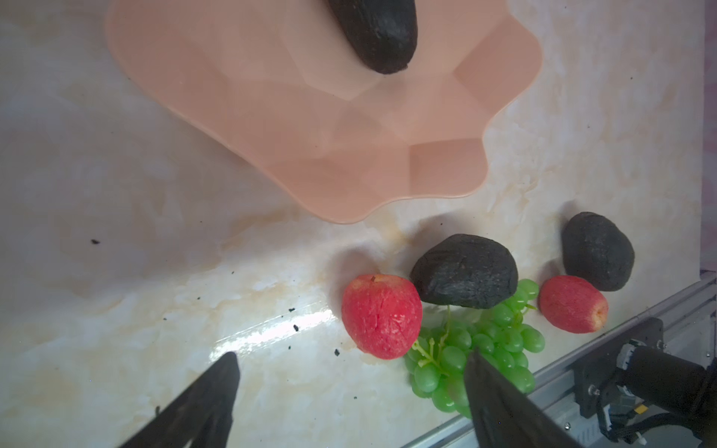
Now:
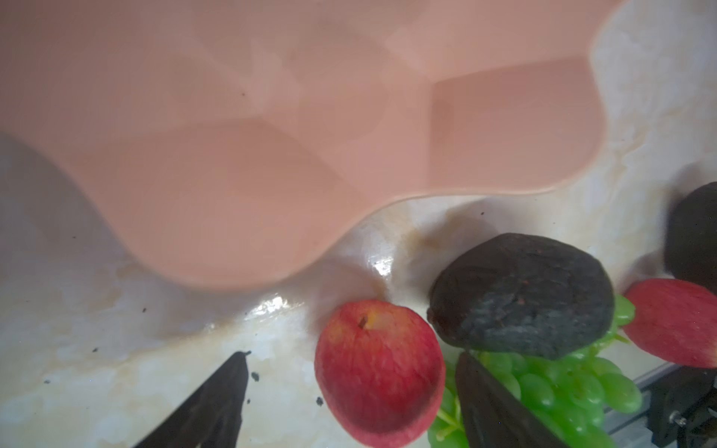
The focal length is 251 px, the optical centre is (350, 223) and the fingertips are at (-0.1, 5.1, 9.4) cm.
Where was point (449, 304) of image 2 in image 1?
[423, 273]
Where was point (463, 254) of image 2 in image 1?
[430, 249]
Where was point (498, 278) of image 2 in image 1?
[450, 255]
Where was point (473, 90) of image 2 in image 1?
[430, 150]
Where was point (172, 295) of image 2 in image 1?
[250, 264]
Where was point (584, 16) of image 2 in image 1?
[479, 120]
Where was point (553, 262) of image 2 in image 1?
[480, 245]
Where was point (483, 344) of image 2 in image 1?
[443, 294]
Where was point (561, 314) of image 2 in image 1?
[484, 273]
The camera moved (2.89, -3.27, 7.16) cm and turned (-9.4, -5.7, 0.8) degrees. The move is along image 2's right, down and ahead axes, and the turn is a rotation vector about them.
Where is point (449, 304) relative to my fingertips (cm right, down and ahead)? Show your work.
In image 1: (423, 273)
Lens distortion: small
Without the rotation = (423, 273) rotated by (9.4, 5.7, -0.8) degrees = (450, 231)
Shift in y = 231 − 304 = -73 px
Pixels from centre = 231 − 223 = 8 px
Depth = (focal length × move down − pixels from centre × move ahead) ÷ shift = (251 × (-3.27) − 8 × 7.16) ÷ (-73) = (-820.77 − 57.28) ÷ (-73) = -878.05 ÷ (-73) = 12.0 cm
Right of the camera ≈ 4.8 cm
Down from the camera ≈ 3.6 cm
Offset = (right, down, depth) − fingertips = (4.8, 3.6, 12.0) − (-0.1, 5.1, 9.4) = (4.9, -1.5, 2.6) cm
Is that point where the fingertips would close? no
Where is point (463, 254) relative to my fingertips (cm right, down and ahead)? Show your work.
In image 1: (430, 249)
Lens distortion: small
Without the rotation = (430, 249) rotated by (9.4, 5.7, -0.8) degrees = (458, 207)
Shift in y = 207 − 254 = -47 px
Pixels from centre = 207 − 223 = -16 px
Depth = (focal length × move down − pixels from centre × move ahead) ÷ shift = (251 × (-3.27) − (-16) × 7.16) ÷ (-47) = (-820.77 − (-114.56)) ÷ (-47) = -706.21 ÷ (-47) = 15.0 cm
Right of the camera = (x − centre x) × depth ÷ focal length = (463 − 350) × 15.0 ÷ 251 = 6.8 cm
Down from the camera = (y − centre y) × depth ÷ focal length = (254 − 223) × 15.0 ÷ 251 = 1.9 cm
Offset = (right, down, depth) − fingertips = (6.8, 1.9, 15.0) − (-0.1, 5.1, 9.4) = (6.9, -3.2, 5.6) cm
Is that point where the fingertips would close? no
